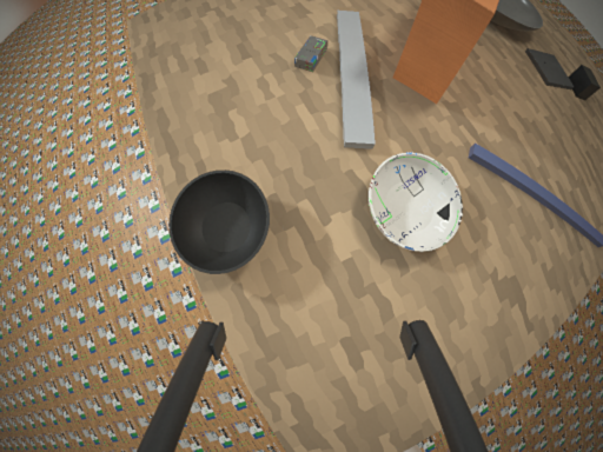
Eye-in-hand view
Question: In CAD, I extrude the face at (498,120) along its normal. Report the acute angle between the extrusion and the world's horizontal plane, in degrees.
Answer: 90

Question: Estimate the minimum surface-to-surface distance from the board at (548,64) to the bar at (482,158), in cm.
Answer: 24.4

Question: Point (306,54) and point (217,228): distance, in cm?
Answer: 24.1

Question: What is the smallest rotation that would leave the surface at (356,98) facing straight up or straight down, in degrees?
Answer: 0

